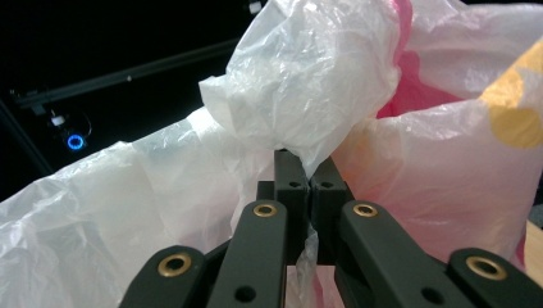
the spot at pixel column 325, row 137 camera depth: 10.1cm
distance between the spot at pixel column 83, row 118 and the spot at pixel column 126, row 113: 17.1cm
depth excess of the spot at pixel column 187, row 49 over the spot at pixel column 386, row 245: 98.7cm
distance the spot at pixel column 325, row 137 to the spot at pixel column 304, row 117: 1.2cm
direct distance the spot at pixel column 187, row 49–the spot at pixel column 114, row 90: 33.9cm
